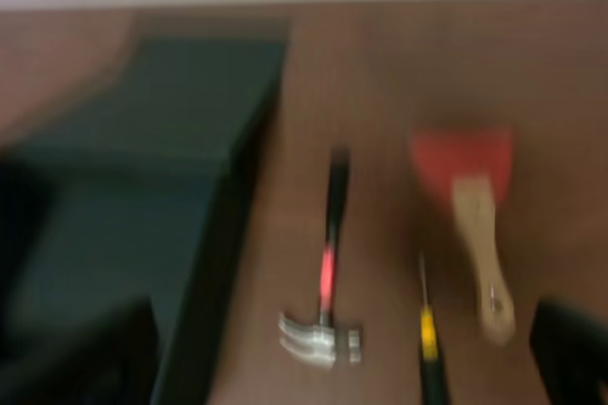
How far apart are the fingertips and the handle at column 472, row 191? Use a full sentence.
Measured at the fingertips, my distance to the handle at column 472, row 191 is 28.2 cm.
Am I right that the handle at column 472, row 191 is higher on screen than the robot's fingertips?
Yes.
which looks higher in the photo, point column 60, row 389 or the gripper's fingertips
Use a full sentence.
The gripper's fingertips are higher in the photo.
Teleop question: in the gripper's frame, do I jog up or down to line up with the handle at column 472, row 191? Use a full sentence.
In gripper coordinates, pointing straight at the handle at column 472, row 191 requires the gripper to move down.
